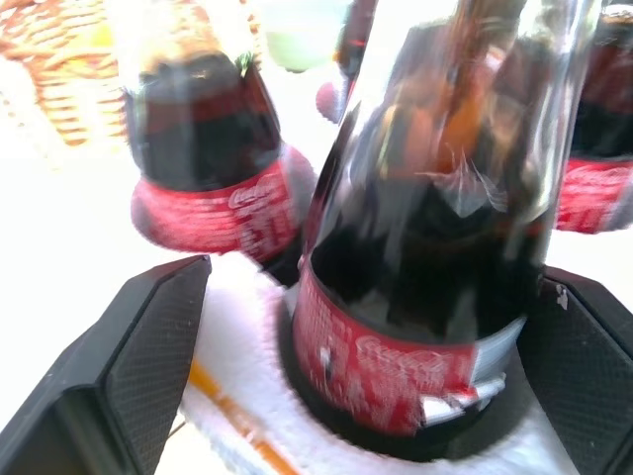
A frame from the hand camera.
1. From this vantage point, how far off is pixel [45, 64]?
9.8 inches
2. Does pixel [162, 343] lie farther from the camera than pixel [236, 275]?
no
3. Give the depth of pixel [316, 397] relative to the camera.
3.3 inches
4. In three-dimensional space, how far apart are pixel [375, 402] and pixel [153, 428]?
1.6 inches
